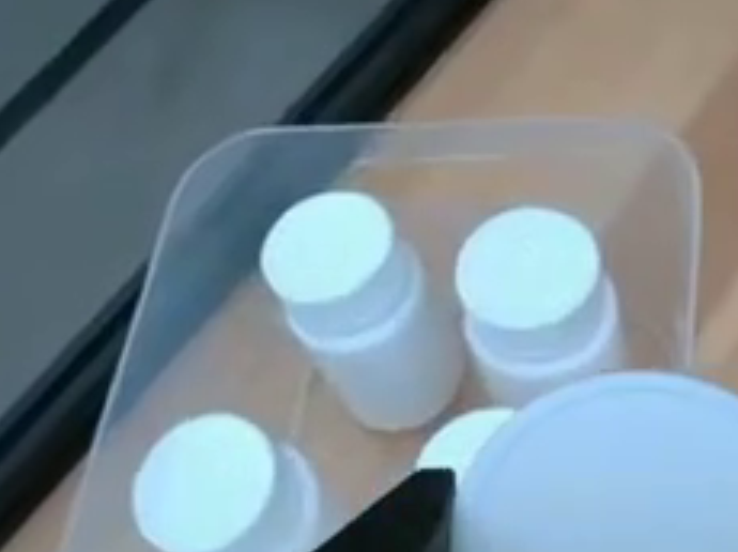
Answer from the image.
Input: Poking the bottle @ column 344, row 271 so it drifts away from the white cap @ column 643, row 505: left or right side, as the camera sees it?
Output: right
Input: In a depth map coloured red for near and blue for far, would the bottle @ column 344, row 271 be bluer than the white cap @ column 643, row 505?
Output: yes
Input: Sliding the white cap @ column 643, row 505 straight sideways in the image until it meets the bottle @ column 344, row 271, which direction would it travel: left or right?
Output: left
